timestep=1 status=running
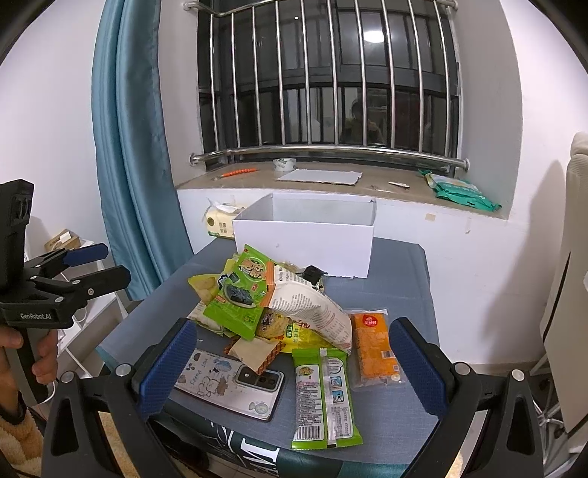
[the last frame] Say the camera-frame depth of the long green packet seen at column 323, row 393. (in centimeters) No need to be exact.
23 centimetres
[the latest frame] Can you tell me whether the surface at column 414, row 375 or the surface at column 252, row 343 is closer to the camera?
The surface at column 414, row 375
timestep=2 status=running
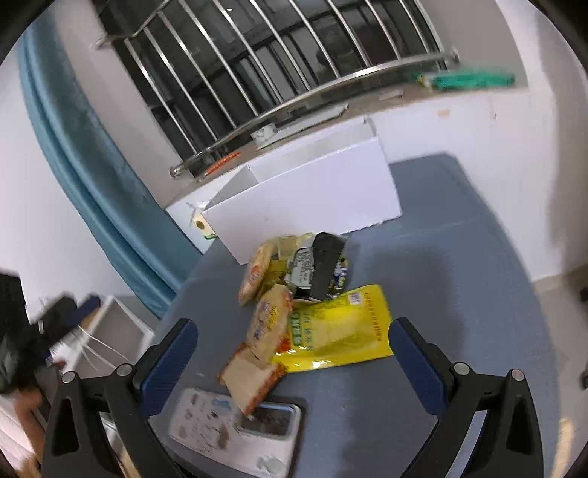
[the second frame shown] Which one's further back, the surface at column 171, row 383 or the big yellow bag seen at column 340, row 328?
The big yellow bag seen at column 340, row 328
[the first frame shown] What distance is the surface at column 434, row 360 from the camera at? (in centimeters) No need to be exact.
7 centimetres
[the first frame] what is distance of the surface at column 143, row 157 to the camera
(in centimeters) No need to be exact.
62 centimetres
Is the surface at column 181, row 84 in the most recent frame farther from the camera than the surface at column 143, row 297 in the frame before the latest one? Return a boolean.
False
